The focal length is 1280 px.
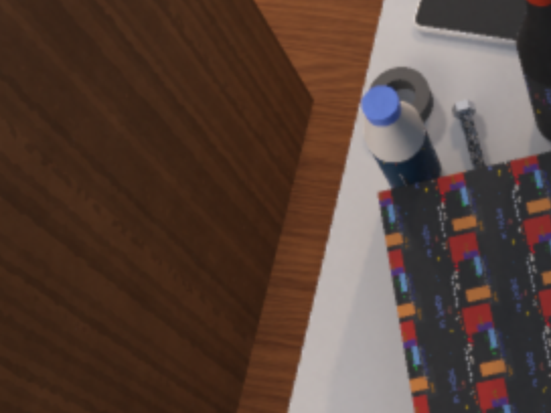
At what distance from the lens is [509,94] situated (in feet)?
3.765

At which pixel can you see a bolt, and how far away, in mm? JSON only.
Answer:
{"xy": [468, 130], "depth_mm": 1130}

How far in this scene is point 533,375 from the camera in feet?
3.215

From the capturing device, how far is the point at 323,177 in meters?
1.935

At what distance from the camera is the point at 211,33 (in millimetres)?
1619

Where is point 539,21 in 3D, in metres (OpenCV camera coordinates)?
(0.198, -0.140, 0.950)

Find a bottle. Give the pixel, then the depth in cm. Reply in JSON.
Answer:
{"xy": [398, 138], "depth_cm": 103.1}

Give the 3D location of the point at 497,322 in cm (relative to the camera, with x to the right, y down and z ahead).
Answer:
(17.5, 9.3, 100.5)

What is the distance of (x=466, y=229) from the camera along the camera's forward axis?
3.420 ft

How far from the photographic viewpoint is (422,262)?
1043 mm

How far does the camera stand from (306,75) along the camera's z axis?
2011 mm

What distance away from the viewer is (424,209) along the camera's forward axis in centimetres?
106.1
